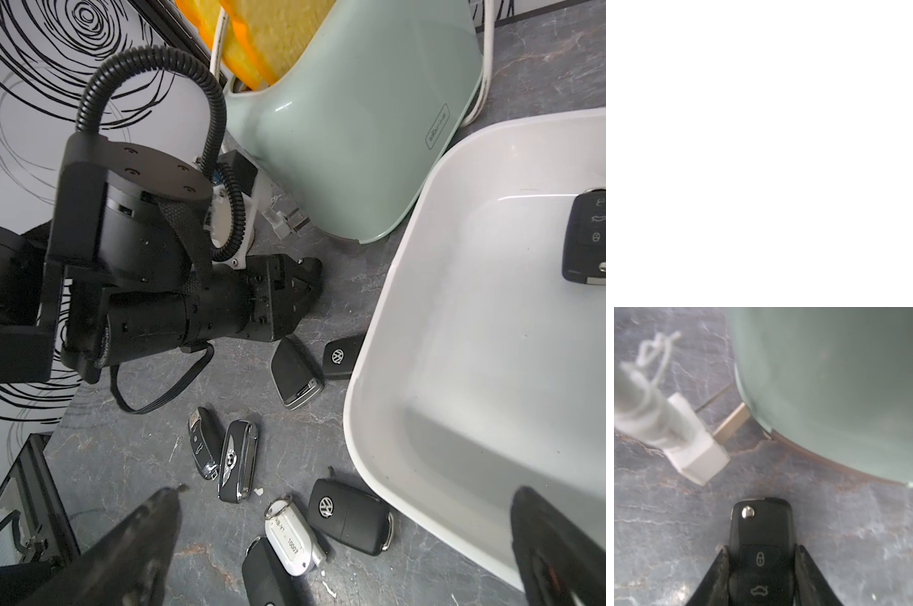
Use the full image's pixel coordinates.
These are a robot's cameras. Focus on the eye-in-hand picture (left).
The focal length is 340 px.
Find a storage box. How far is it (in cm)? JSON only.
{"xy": [474, 368], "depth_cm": 24.7}
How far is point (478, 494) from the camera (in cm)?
21.6
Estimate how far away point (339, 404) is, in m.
0.30
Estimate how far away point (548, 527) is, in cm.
7.8
